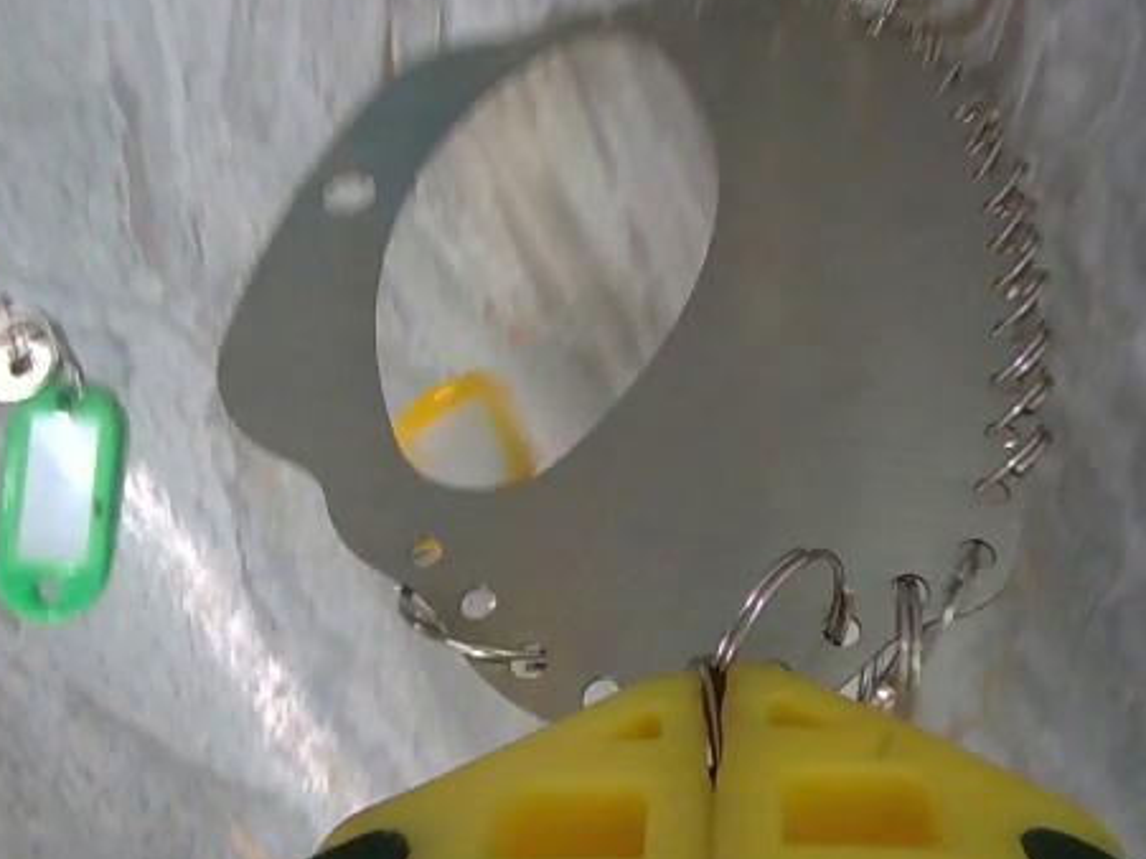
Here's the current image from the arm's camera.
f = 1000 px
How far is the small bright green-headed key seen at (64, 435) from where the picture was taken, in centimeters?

20.3 cm

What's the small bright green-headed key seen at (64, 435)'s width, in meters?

0.024 m

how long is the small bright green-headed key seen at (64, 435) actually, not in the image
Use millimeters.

49 mm

